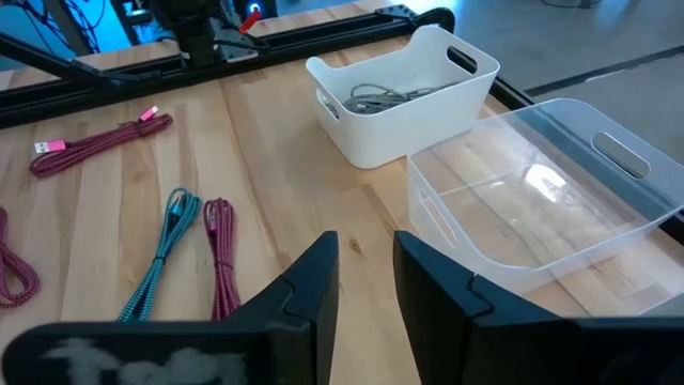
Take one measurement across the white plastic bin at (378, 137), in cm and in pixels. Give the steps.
True span ≈ 21.2 cm
Edges: (317, 119), (499, 68)
Apparent span = √((499 − 317)² + (119 − 68)²) = 189 px
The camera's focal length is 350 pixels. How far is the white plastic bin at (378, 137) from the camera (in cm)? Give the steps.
Distance from the camera = focal length × true span / apparent span = 350 × 21.2 / 189 = 39.3 cm
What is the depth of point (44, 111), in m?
0.480
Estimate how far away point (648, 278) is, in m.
0.295
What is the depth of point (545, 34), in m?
2.299
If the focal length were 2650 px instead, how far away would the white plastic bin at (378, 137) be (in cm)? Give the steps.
Distance from the camera = focal length × true span / apparent span = 2650 × 21.2 / 189 = 297.2 cm
